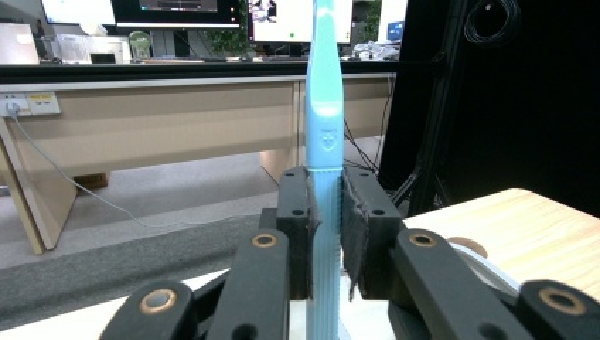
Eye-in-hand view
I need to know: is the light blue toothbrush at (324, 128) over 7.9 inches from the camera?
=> no
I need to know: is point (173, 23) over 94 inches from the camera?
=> no
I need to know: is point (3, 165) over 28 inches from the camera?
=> yes
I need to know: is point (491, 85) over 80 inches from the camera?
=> no
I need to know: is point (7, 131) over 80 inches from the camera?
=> no
